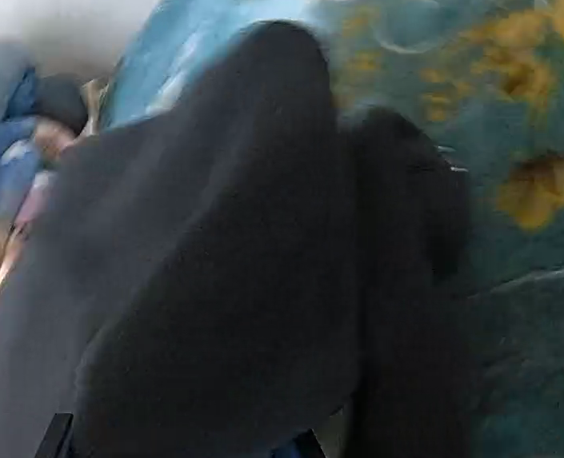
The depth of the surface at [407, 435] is 10.7 cm.
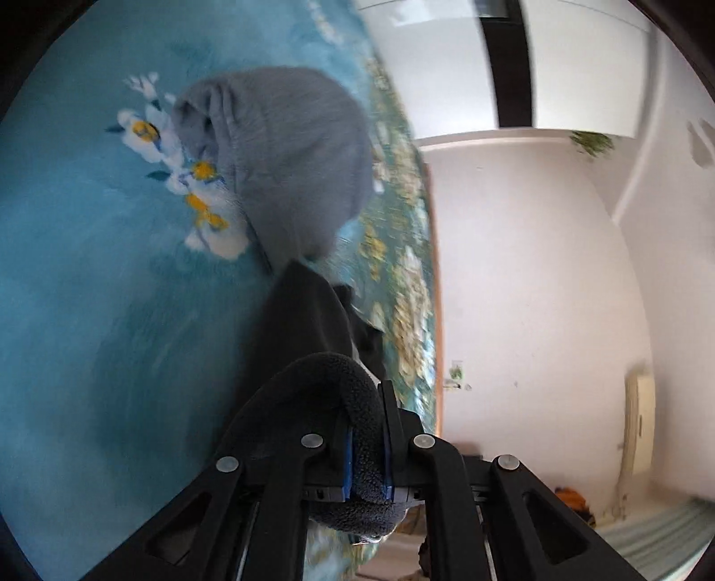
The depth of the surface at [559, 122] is 117.6 cm.
